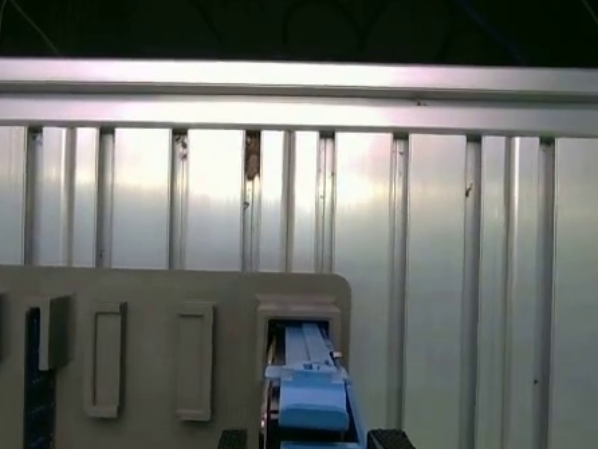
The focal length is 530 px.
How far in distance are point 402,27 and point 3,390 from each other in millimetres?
1056

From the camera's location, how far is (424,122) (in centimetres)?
29.3

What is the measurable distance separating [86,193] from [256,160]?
95 mm

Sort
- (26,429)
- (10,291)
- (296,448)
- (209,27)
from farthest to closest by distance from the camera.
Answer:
(209,27) > (10,291) > (26,429) > (296,448)

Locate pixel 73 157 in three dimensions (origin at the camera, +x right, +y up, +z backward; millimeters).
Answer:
(-124, 37, -288)

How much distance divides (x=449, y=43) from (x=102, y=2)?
2.407 ft

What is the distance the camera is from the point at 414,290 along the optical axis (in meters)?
0.291

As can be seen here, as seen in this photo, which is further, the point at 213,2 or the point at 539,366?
the point at 213,2

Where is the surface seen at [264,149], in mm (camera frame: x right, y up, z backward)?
(-19, 41, -291)

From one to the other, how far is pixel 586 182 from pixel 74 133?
282mm

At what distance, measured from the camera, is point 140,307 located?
0.902 ft

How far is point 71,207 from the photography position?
287 millimetres

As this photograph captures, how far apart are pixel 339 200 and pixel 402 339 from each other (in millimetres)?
83

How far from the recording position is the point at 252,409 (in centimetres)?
27.4

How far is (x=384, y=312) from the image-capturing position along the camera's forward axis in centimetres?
28.9

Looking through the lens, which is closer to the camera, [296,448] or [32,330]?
[296,448]

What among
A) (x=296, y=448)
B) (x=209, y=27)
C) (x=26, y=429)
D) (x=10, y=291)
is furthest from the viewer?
(x=209, y=27)

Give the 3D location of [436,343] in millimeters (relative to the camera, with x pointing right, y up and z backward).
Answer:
(75, -65, -290)

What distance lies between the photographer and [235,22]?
1.118m

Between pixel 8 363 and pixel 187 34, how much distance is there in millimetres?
970

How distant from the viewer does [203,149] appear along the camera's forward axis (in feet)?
0.952

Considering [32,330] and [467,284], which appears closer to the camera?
[32,330]

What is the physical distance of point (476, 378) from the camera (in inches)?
11.46
